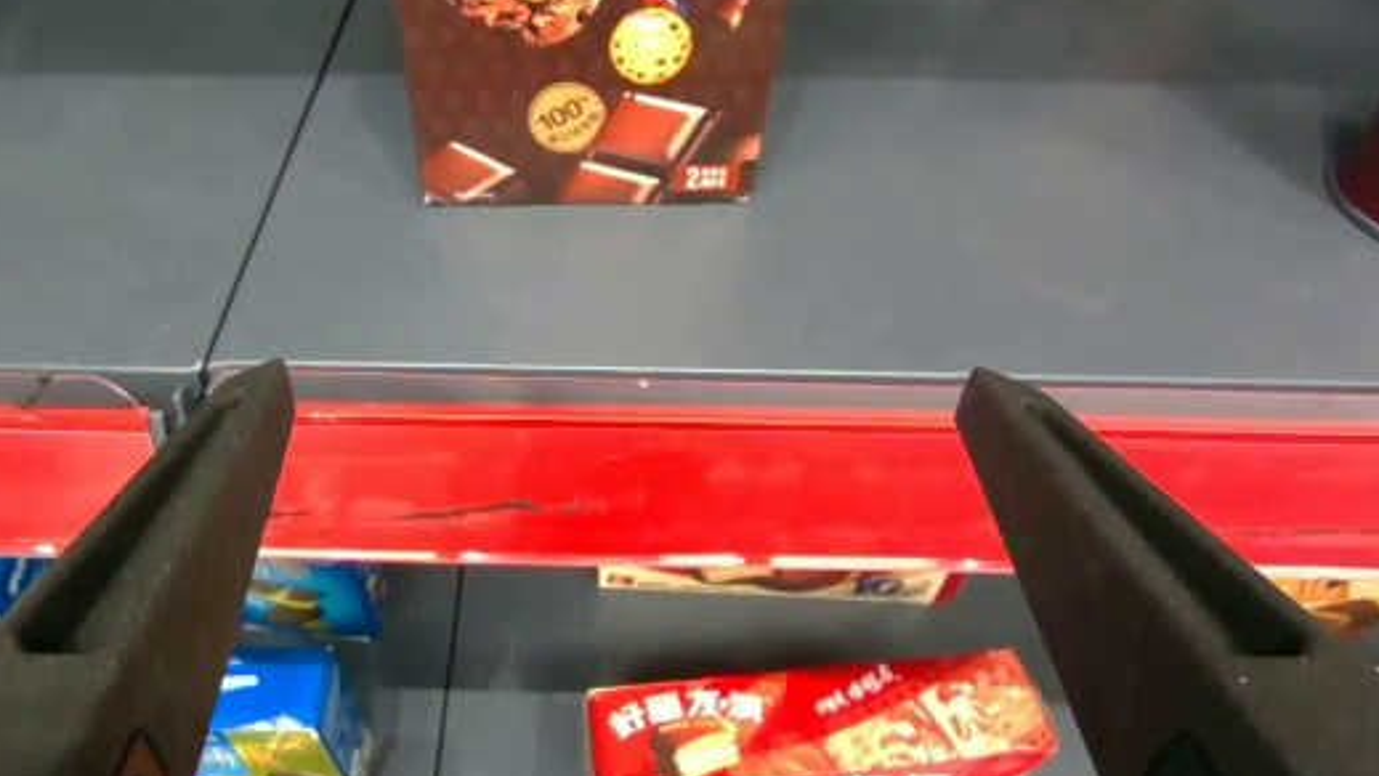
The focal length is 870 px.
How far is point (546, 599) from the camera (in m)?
0.630
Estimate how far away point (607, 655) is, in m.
0.603
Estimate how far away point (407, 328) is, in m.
0.273
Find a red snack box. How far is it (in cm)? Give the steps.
Location: (742, 761)
Opposite edges: (590, 775), (1053, 731)
Span in pixels = √((1053 − 590)² + (775 − 731)²) = 465 px
True span ≈ 25.1 cm
Depth = focal length × true span ÷ span in pixels = 870 × 25.1 ÷ 465 = 47.0 cm
